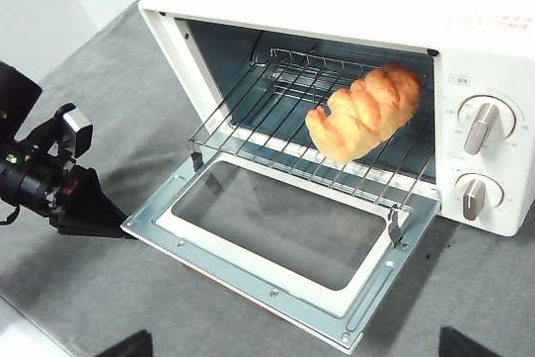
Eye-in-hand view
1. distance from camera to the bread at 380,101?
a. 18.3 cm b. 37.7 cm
b
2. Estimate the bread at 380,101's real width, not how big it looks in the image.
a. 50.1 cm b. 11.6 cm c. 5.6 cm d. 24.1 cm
c
